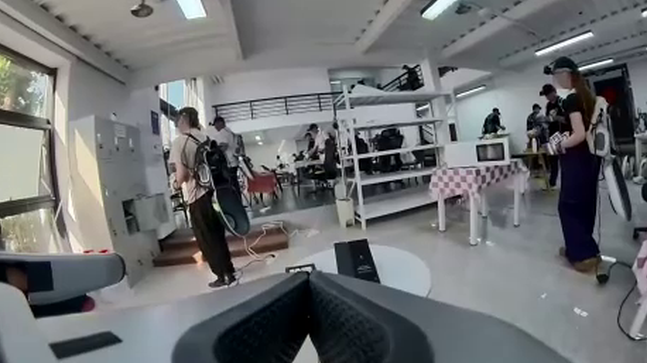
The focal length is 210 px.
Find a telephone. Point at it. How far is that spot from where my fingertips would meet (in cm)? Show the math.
Where the fingertips would meet: at (299, 273), depth ≈ 10.7 cm
Telephone: at (356, 260), depth ≈ 62.9 cm
Ahead = object depth − fingertip depth = 62.9 − 10.7 = 52.2 cm
Right of the fingertips ≈ 14.4 cm
Down from the fingertips ≈ 22.0 cm
Straight-line distance = √(ahead² + right² + down²) = √(52.2² + 14.4² + 22.0²) = 58.4 cm
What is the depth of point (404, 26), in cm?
270.2
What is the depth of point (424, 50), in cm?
344.9
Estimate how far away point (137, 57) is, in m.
2.322
